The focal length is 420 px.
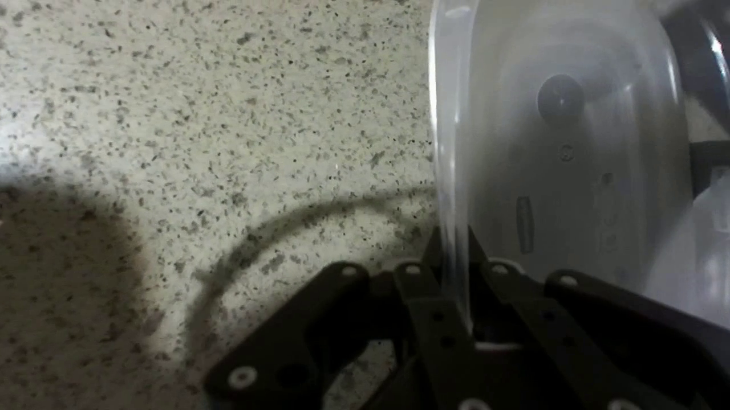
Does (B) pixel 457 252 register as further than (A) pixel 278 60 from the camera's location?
No

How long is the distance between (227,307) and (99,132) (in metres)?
0.12

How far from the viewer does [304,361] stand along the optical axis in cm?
9.0

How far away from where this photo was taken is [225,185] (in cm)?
25.4

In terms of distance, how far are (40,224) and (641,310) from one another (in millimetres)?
278

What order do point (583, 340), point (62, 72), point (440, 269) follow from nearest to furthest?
1. point (583, 340)
2. point (440, 269)
3. point (62, 72)

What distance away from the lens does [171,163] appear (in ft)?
0.81

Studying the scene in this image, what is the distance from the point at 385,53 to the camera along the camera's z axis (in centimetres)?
27.9

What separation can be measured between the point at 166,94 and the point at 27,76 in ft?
0.22

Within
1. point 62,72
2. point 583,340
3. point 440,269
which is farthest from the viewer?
point 62,72

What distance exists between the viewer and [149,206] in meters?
0.24

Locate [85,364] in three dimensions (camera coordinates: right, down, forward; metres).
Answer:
(-0.161, 0.091, 0.239)

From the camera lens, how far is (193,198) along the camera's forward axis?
25.0 cm

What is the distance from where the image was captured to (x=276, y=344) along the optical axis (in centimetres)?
9.4

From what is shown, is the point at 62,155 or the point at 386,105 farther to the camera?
the point at 386,105

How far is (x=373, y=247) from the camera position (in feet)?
0.92

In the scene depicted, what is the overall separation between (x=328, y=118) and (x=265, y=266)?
102 mm

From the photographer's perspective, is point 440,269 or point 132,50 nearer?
point 440,269

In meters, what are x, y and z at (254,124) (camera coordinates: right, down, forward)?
(-0.070, -0.050, 0.257)

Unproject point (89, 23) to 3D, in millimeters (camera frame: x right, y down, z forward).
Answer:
(-154, -101, 231)

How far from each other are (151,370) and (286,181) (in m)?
0.14

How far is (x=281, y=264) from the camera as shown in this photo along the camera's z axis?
0.27m

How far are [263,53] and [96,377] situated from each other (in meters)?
0.21
